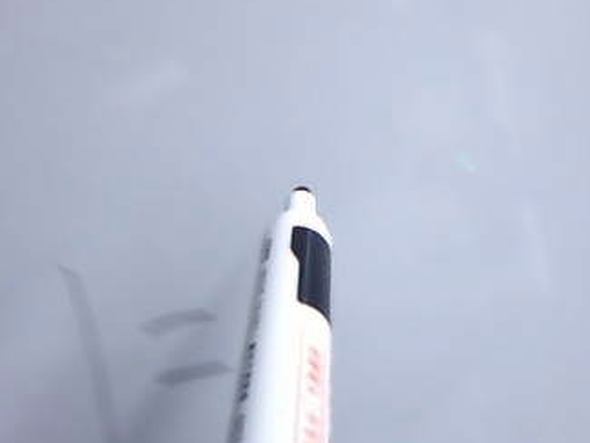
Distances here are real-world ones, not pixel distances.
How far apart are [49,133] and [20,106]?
1.6cm

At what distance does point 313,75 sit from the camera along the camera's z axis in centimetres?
32.8

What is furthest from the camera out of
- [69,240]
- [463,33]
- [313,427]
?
[69,240]

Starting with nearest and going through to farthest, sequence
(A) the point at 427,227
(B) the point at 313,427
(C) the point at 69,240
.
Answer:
(B) the point at 313,427 → (A) the point at 427,227 → (C) the point at 69,240

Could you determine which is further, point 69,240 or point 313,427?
point 69,240

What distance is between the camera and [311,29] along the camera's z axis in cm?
32.3

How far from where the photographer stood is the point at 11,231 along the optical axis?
14.89 inches

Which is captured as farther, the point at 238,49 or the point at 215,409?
the point at 215,409

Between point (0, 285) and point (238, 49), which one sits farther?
point (0, 285)

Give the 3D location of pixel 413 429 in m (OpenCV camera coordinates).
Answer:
(0.055, 0.097, 0.383)

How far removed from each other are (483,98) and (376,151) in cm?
4.8

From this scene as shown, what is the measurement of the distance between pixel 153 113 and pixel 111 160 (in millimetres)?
29

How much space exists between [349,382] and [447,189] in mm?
105

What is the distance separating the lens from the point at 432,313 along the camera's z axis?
0.358 metres

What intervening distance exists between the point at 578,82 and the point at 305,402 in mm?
229

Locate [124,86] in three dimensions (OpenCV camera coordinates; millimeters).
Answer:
(-70, -56, 345)

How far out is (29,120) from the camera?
358 mm

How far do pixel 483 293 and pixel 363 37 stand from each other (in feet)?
0.393

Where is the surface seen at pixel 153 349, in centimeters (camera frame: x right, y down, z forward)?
(-6.6, 6.0, 39.0)

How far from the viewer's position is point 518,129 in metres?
0.320

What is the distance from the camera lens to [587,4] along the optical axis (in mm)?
300

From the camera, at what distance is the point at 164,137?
0.349m

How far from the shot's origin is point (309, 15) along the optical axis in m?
0.321
